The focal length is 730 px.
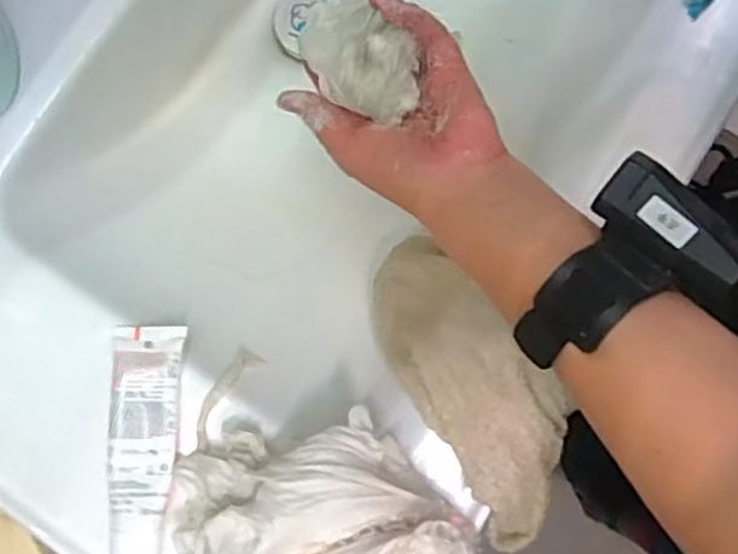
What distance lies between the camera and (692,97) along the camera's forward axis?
475 mm

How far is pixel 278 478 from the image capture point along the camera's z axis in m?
0.408

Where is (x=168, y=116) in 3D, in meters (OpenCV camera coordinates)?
(-0.166, -0.133, 0.582)

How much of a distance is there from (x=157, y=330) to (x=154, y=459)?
7.5 centimetres

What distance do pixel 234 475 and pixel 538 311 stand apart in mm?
196

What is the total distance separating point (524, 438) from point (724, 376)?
0.145 m

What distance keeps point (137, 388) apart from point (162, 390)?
0.050 feet

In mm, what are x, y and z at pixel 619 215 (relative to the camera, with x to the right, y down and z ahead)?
(115, -30, 345)

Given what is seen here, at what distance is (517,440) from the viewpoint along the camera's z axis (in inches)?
17.44

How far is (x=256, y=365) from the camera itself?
49.4 cm

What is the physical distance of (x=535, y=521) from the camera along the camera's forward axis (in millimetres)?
453

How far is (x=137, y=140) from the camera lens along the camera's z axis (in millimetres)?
560

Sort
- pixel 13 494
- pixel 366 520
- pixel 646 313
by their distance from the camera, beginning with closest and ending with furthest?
pixel 646 313
pixel 366 520
pixel 13 494

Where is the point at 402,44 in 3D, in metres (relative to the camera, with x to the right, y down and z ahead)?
(0.018, -0.133, 0.403)

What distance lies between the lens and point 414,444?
0.480m

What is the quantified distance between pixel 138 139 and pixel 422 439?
31.2cm

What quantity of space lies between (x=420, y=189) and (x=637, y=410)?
151mm

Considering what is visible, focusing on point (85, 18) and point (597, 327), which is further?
point (85, 18)

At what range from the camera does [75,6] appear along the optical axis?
0.471 metres

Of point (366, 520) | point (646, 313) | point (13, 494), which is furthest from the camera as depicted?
point (13, 494)

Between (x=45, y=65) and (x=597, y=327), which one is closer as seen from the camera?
(x=597, y=327)

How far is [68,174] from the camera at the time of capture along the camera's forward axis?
0.509 meters
